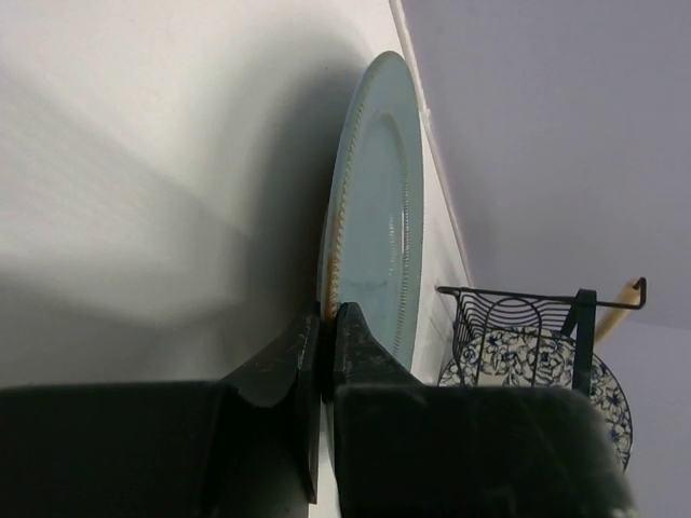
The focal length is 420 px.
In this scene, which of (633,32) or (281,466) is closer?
(281,466)

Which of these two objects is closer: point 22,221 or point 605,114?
point 22,221

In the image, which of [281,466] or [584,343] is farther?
[584,343]

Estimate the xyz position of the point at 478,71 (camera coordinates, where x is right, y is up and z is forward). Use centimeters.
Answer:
(10.5, 15.6, 33.7)

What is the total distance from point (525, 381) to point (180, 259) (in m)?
0.424

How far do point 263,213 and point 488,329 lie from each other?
394 mm

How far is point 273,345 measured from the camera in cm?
10.4

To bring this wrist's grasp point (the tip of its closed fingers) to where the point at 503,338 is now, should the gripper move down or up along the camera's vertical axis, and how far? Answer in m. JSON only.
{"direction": "down", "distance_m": 0.067}

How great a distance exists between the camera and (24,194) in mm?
83

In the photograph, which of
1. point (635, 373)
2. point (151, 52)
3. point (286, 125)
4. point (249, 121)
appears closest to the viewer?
point (151, 52)

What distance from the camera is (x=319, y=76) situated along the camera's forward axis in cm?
18.3

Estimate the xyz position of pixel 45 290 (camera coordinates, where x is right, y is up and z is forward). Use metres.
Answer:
(-0.064, -0.005, 0.088)

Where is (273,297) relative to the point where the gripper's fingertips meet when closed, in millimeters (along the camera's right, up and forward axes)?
(-24, 4, 19)

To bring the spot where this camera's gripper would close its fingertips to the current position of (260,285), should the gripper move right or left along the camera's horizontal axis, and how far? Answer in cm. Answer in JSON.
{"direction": "left", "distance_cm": 2.7}

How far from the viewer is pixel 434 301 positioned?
460mm

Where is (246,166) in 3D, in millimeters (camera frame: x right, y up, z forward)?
(-35, 34, 145)

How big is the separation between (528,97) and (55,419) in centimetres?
39.2

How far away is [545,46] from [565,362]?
0.980 feet

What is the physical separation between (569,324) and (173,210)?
0.420 metres

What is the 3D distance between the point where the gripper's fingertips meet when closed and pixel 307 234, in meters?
0.051

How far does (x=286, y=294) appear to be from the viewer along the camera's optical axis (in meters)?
0.177

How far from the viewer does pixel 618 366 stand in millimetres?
742

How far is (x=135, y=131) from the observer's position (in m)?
0.104

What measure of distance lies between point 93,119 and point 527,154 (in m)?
0.406

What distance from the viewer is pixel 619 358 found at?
745 millimetres

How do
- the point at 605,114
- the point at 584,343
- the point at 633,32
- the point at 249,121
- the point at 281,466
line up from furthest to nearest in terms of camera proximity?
the point at 584,343 > the point at 605,114 > the point at 633,32 > the point at 249,121 > the point at 281,466

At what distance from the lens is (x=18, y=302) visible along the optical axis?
0.084 meters
